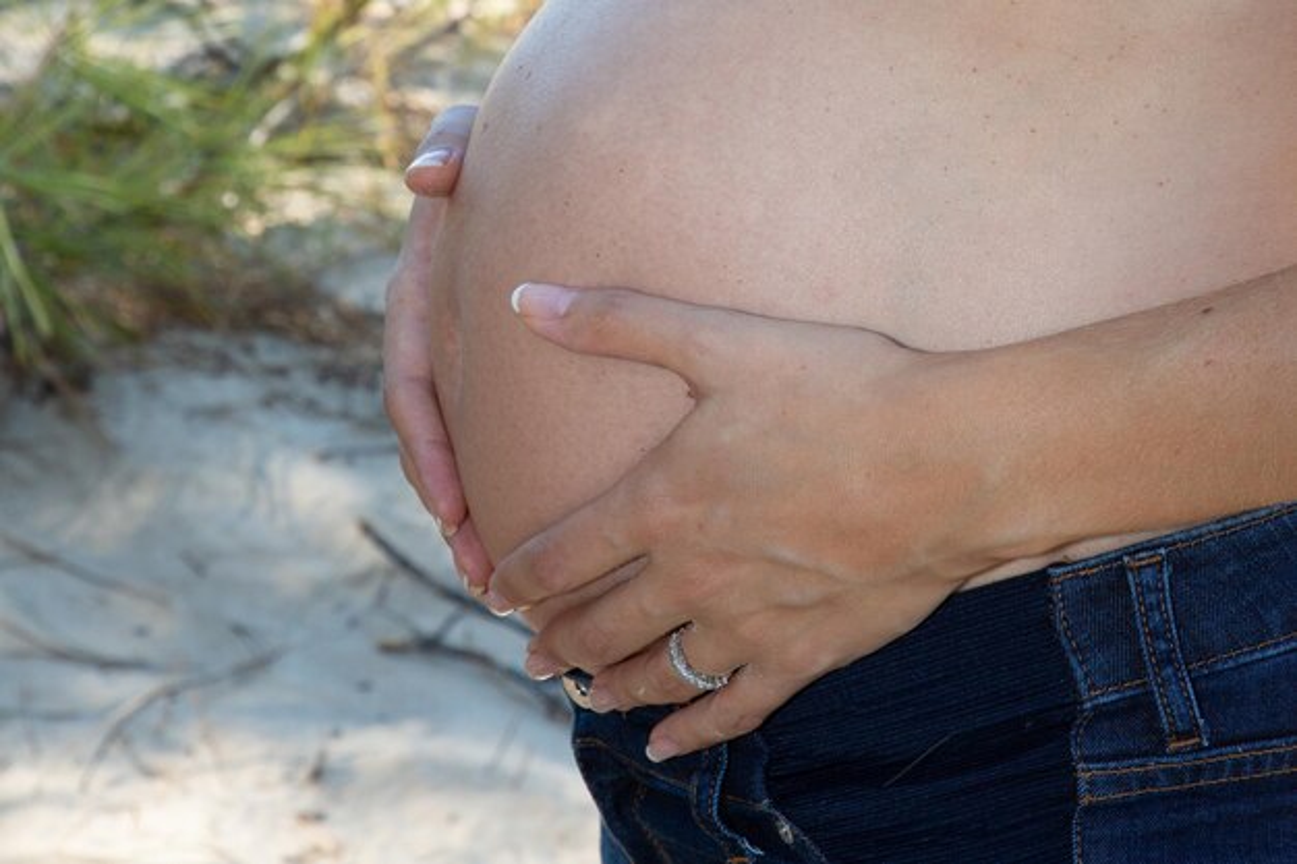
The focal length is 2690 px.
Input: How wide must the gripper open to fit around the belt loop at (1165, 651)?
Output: 0.01m
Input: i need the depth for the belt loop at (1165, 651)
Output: 0.71m
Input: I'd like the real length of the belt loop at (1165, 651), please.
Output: 0.05m
